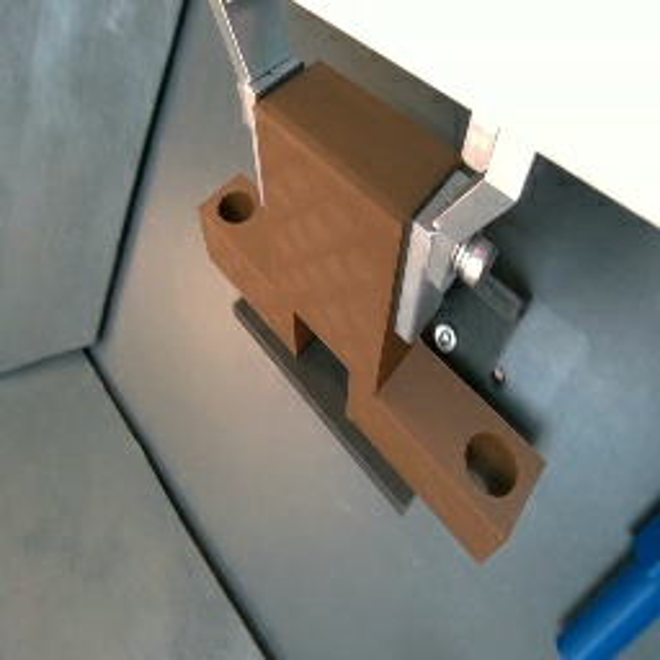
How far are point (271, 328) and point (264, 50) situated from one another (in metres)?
0.099

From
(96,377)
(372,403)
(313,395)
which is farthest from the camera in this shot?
(96,377)

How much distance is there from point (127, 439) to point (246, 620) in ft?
0.473

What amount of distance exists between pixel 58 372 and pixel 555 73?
1.325ft

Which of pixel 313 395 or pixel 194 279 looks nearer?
pixel 313 395

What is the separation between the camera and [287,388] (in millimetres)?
252

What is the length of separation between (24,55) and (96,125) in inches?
1.99

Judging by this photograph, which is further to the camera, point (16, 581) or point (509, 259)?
point (16, 581)

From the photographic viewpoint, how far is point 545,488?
0.179 metres

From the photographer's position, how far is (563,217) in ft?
0.559

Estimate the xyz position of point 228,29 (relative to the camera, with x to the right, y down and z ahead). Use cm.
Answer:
(-2.9, -6.9, 12.3)

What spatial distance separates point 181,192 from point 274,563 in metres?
0.206

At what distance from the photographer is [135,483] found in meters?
0.314

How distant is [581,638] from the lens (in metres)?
0.161

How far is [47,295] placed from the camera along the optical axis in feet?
1.080

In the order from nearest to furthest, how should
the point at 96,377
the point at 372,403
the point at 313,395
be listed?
the point at 372,403 → the point at 313,395 → the point at 96,377

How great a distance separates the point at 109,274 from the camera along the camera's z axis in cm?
33.2

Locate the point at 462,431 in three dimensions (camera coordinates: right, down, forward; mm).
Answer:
(54, 30, 156)

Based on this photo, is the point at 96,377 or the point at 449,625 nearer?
the point at 449,625

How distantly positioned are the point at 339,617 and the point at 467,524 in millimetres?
127

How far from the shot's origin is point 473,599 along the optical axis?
7.83 inches

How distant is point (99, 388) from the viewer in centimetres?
34.8

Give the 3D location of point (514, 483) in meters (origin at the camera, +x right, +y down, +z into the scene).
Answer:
(0.071, 0.043, 0.147)
